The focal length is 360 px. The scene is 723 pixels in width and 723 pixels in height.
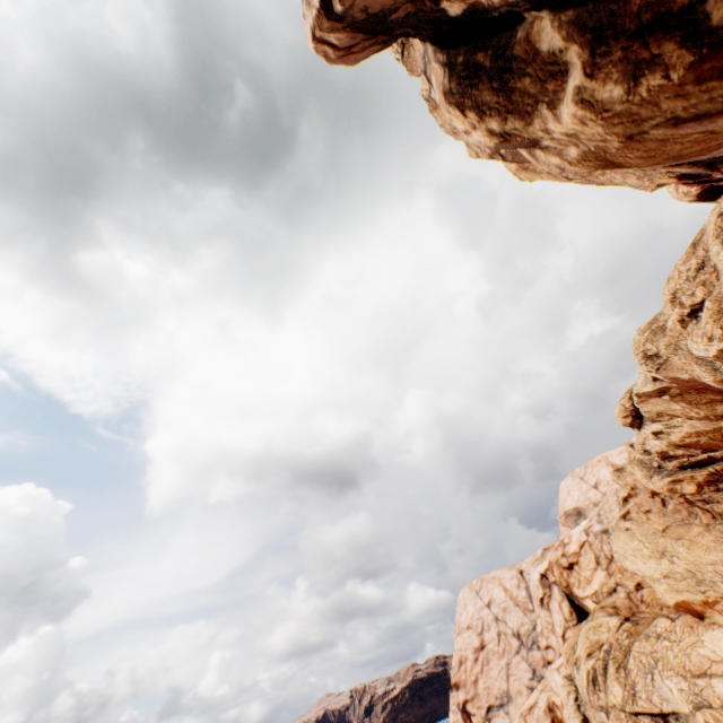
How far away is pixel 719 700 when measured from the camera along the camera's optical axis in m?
32.0

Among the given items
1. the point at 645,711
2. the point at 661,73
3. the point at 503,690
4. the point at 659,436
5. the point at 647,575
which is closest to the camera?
the point at 661,73

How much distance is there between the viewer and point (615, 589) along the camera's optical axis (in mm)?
50031

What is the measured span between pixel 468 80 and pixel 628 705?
5721cm

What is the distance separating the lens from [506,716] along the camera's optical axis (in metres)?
72.2

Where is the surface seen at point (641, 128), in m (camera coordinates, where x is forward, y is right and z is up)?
(4.80, 3.71, 3.10)

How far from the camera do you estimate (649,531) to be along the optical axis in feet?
135

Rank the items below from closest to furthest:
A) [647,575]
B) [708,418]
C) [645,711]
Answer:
[708,418]
[645,711]
[647,575]

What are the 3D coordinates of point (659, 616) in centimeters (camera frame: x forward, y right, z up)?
(4106, 3381, -2894)

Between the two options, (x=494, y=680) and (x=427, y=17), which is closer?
(x=427, y=17)

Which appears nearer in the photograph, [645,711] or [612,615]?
[645,711]

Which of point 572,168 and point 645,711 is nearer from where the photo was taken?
point 572,168

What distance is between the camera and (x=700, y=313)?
19.4 m

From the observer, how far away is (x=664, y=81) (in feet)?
14.0

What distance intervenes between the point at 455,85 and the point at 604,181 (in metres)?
14.8

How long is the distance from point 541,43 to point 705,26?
6.90 feet

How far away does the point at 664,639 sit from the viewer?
38.6 m

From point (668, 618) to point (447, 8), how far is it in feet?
192

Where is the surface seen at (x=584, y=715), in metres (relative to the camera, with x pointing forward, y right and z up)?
(42.38, 26.15, -41.51)

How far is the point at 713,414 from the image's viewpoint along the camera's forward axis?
28.3 m

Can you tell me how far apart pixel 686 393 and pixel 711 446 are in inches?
249

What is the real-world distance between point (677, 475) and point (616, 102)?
41.1m

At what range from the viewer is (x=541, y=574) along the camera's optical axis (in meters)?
70.9
